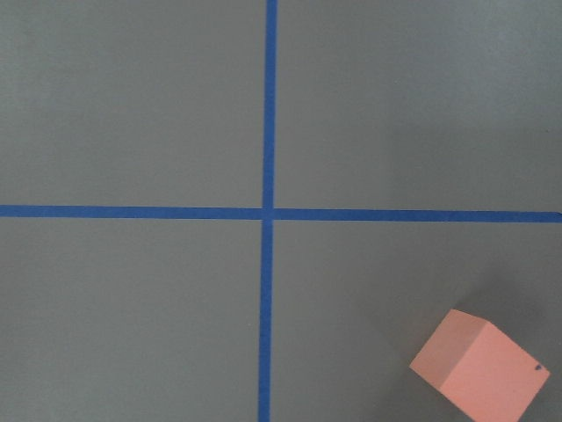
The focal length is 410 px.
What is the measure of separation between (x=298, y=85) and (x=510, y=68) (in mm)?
199

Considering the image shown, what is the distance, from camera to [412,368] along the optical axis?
345mm

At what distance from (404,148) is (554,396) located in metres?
0.256

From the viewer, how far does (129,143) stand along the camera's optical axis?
0.354 metres

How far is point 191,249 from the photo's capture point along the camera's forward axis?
1.150 ft

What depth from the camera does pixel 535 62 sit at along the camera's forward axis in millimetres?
378

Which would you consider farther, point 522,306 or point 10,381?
point 522,306

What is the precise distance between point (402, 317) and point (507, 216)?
132 millimetres

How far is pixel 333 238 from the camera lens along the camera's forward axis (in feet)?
1.171

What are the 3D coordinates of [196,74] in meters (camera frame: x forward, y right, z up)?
(0.361, -0.075, 0.123)

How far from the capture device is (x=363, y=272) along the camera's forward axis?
35.6 centimetres

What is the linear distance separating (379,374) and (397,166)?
0.598 ft

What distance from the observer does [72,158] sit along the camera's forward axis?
35.1 cm

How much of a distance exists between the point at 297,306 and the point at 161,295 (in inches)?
4.58

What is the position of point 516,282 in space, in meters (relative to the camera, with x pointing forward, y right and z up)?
(0.363, 0.210, -0.062)

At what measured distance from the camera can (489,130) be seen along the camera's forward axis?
1.217 ft

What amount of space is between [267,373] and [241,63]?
0.271 metres

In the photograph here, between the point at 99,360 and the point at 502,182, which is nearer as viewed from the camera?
the point at 99,360

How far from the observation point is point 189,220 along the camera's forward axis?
0.352m

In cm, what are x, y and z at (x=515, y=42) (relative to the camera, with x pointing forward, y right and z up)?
(37.8, 21.9, 15.8)
